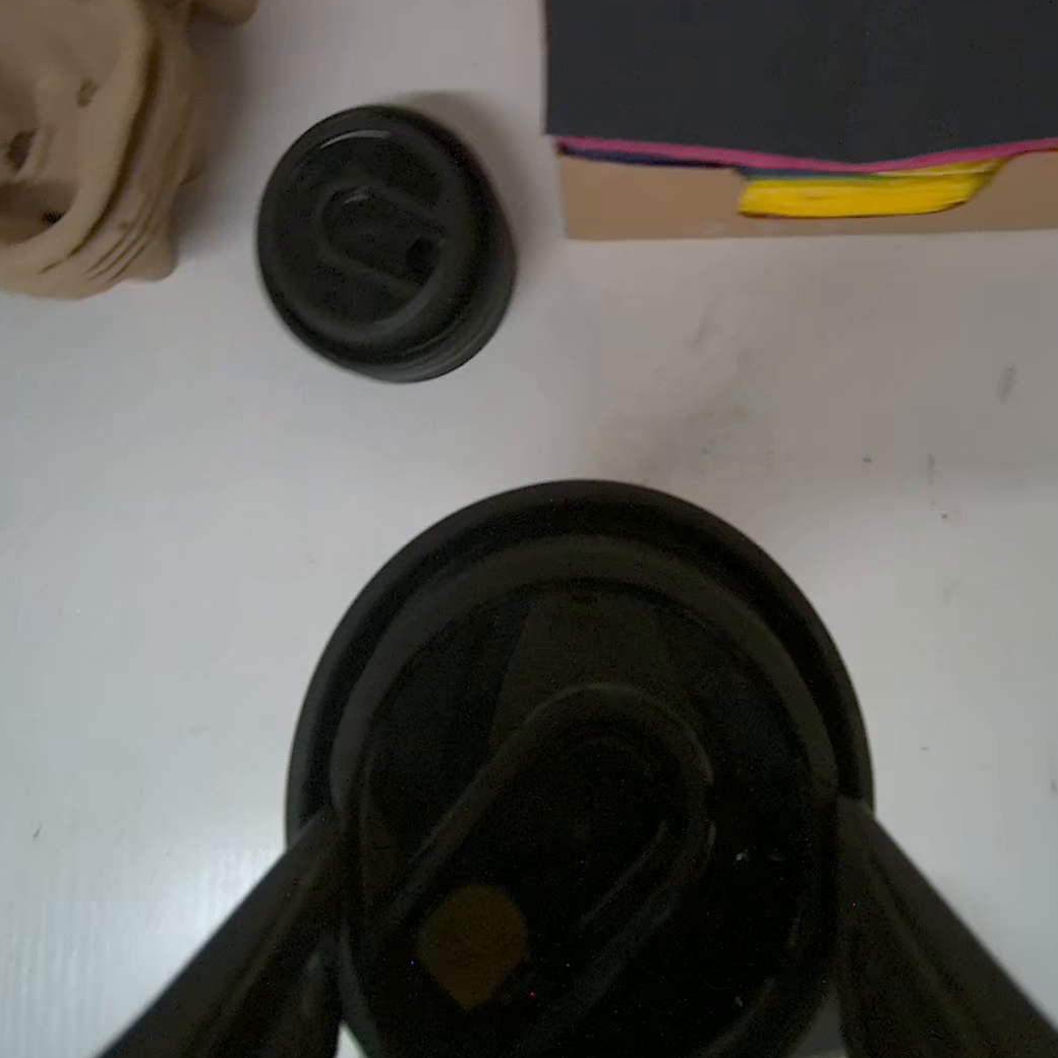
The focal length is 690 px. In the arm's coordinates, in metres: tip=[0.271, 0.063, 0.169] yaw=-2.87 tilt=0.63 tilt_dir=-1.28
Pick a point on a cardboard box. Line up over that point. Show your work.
Cardboard box: at (648, 198)
Where the gripper would land: (582, 845)
Gap right in the picture: about 0.021 m
Gap up in the picture: about 0.155 m
Picture right, in the arm's axes = (cos(yaw), sin(yaw)) = (cos(-2.87), sin(-2.87)) = (-0.963, -0.268)
Picture up, in the arm's axes = (-sin(yaw), cos(yaw)) = (0.268, -0.963)
Move = gap right * picture right + gap up * picture up = 0.021 * (-0.963, -0.268) + 0.155 * (0.268, -0.963) = (0.021, -0.155) m
New position = tip + move = (0.271, 0.063) + (0.021, -0.155) = (0.292, -0.092) m
Distance to move = sqrt(0.021^2 + (-0.155)^2) = 0.156 m
Lined up to begin with (within 0.02 m)? 0.156 >= 0.02, so no
